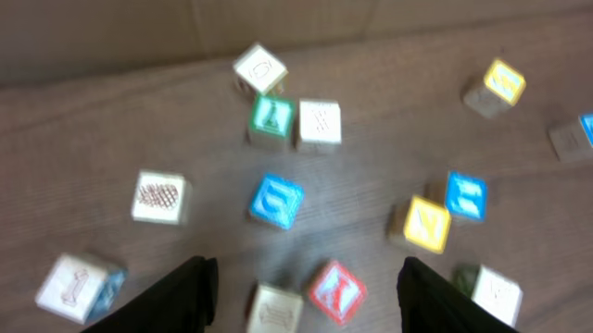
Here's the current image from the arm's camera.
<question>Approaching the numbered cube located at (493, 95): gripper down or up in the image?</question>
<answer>up</answer>
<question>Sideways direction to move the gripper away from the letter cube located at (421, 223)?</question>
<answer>left</answer>
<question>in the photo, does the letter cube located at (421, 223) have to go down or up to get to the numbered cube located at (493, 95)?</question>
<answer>up</answer>
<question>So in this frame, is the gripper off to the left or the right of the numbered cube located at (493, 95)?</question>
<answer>left</answer>
